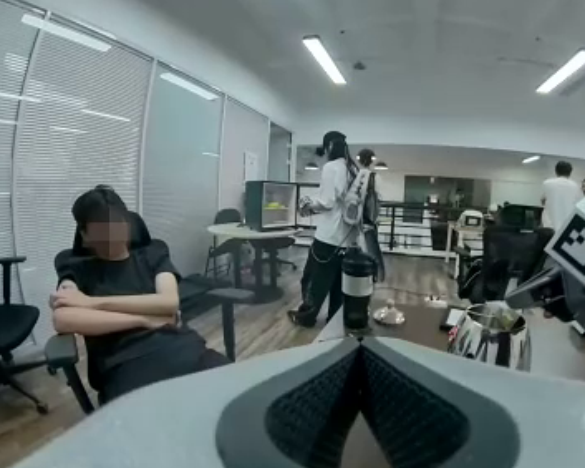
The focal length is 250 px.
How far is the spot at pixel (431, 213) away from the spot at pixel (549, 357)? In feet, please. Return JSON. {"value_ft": 14.6}
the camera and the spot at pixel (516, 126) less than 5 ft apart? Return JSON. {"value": false}
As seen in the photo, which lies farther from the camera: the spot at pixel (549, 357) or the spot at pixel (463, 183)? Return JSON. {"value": "spot at pixel (463, 183)"}
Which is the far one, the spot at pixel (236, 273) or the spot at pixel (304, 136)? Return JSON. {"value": "spot at pixel (304, 136)"}
